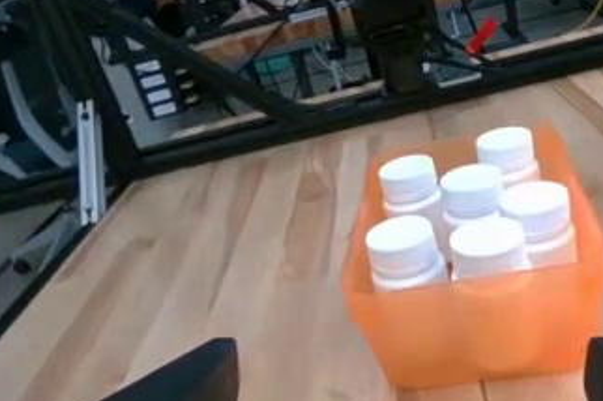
<question>Between the basket @ [480, 310] and the image centre, which has the smaller pixel x-coordinate, the object or the centre? Answer in JSON.</question>
<answer>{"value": "the centre"}</answer>
<question>Nudging the bottles @ [470, 205] so it sits further from the image's vertical centre line means moving it which way, right or left? Answer in JSON.</question>
<answer>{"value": "right"}</answer>
<question>If one arm comes in from the left edge of the photo and another from the right, which arm is nearer to the bottles @ [470, 205], right or left? Answer in JSON.</question>
<answer>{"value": "right"}</answer>
